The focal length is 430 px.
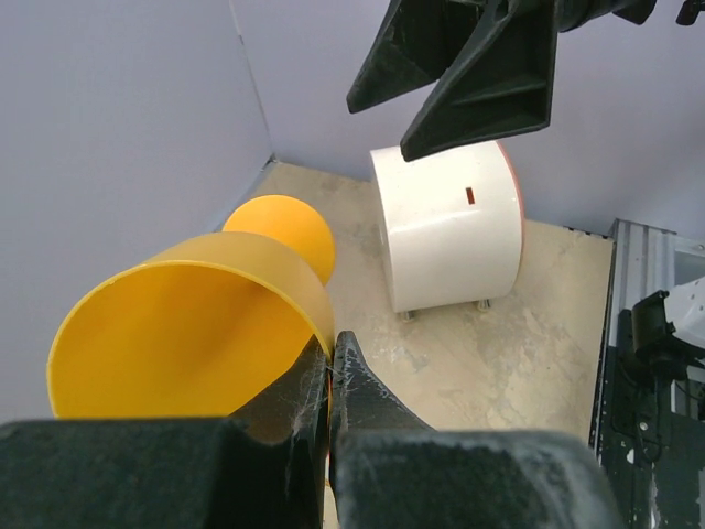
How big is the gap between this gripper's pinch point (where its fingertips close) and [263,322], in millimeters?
70

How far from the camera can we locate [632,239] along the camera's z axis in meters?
0.753

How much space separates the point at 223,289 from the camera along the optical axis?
7.98 inches

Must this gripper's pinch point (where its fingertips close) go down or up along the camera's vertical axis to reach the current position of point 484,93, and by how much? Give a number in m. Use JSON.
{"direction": "up", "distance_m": 0.116}

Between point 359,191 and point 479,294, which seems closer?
point 479,294

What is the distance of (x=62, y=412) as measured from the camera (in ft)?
0.409

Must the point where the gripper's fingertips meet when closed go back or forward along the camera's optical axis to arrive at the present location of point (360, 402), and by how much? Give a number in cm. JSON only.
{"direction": "back", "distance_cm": 6.4}

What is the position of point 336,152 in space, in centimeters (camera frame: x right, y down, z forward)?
(-4.7, -25.2, 93.4)

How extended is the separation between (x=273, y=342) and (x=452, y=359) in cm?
50.0

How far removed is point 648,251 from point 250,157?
0.791 meters

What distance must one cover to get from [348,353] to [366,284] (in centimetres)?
63.4

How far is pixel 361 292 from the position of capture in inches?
29.24

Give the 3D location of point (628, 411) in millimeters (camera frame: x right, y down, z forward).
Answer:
(369, 195, 578)

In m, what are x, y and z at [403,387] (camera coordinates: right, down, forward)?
(0.068, 0.176, 0.634)

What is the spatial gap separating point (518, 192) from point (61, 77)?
589 mm

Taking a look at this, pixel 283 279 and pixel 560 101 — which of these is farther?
pixel 560 101

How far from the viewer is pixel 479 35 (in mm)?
205

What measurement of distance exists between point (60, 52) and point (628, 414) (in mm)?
875

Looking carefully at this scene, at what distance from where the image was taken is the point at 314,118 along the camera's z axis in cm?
88.5

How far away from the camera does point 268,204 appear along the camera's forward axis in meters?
0.270

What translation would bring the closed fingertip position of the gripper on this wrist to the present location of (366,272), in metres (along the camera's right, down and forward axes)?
(0.023, -0.017, 0.619)

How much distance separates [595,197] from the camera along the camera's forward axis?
76.5cm

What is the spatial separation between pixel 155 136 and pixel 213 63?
183 mm

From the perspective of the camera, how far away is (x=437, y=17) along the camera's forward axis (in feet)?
0.927

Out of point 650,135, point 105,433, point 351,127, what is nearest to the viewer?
point 105,433

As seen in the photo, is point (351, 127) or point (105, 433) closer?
point (105, 433)

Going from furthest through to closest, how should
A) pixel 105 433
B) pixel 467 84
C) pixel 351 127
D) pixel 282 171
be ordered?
pixel 282 171
pixel 351 127
pixel 467 84
pixel 105 433
